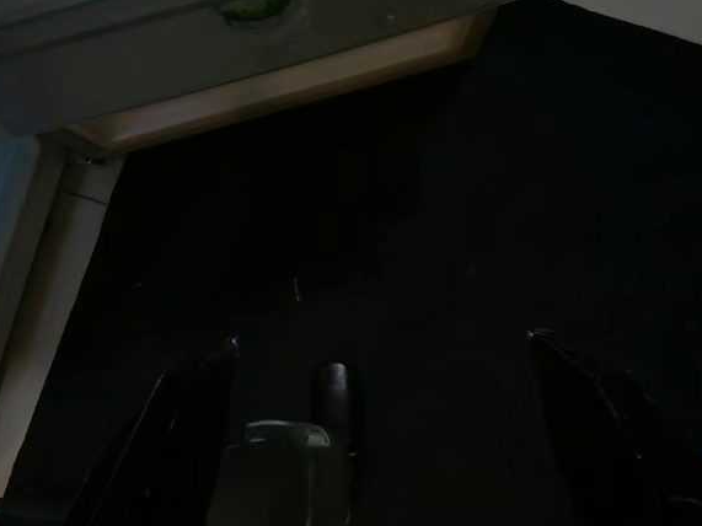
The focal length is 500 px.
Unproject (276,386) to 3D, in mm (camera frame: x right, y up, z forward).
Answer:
(-98, -161, 640)

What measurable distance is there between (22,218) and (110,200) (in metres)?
0.115

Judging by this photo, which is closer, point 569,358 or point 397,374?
point 569,358

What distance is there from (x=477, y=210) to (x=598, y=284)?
0.178m

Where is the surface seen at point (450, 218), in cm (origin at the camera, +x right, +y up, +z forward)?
(13.0, 5.9, 65.6)

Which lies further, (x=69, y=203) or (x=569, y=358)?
(x=69, y=203)

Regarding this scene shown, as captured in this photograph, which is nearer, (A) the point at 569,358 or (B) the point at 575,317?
(A) the point at 569,358

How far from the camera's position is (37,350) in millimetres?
627

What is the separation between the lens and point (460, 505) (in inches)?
23.97

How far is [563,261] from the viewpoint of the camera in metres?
0.644

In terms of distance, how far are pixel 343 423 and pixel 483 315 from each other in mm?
224

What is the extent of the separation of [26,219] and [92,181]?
3.89 inches

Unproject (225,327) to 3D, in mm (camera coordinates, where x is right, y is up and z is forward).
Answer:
(-167, -86, 653)

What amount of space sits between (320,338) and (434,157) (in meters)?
0.284

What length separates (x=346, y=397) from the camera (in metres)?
0.618

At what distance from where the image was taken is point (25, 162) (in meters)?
0.637

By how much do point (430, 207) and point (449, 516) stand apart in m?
0.390

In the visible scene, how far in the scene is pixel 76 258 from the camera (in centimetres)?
65.6

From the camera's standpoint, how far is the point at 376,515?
0.610 m

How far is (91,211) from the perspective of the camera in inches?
26.24

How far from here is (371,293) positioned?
64.9cm
